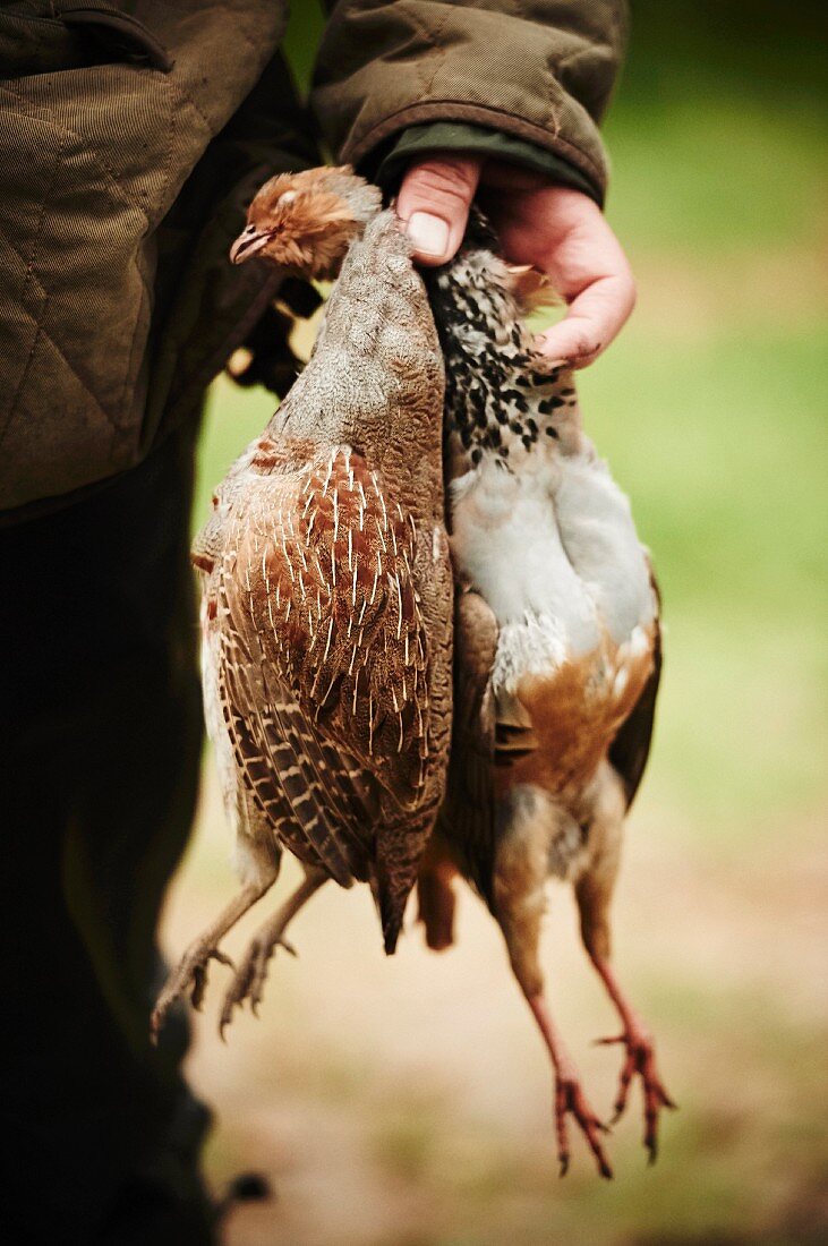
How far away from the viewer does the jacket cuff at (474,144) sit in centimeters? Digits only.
90
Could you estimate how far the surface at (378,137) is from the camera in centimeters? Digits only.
92
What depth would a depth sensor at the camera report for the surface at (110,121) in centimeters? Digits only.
89
